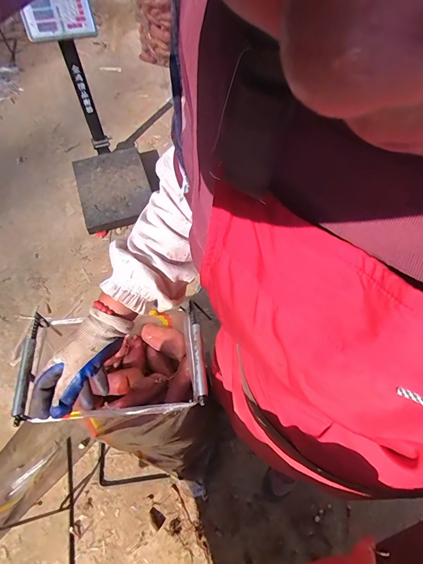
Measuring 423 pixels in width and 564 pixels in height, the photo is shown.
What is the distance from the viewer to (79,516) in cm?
108.4

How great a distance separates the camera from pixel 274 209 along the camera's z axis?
200mm

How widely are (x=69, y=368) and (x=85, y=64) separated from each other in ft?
6.896

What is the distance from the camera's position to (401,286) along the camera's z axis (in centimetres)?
14.9

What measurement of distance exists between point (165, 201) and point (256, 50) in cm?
27.8

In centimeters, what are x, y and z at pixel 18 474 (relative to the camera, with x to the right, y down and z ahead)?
(-59.5, 59.2, 108.7)

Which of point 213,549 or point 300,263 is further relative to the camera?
point 213,549

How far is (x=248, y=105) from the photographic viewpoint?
0.645ft

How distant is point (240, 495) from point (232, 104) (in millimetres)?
1176

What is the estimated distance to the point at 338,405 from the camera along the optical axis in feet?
0.656

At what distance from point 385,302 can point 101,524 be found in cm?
124.6

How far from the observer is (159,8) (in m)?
1.882

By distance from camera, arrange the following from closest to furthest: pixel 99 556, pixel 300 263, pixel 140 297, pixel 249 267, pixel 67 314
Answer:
pixel 300 263 < pixel 249 267 < pixel 140 297 < pixel 99 556 < pixel 67 314

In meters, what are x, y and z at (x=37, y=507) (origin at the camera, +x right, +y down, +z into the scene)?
(-0.535, 0.695, 1.087)

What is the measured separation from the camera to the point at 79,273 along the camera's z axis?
1489 mm

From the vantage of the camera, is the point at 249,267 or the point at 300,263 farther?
the point at 249,267

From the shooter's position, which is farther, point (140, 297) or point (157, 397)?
point (157, 397)

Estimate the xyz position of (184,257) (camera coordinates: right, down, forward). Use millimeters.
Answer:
(-37, -34, 467)

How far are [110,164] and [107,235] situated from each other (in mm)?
357

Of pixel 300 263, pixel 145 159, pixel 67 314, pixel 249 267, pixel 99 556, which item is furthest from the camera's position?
pixel 145 159

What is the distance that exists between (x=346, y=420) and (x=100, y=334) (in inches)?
12.28

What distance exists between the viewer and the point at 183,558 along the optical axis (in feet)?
3.367

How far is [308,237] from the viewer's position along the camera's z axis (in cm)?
18.8
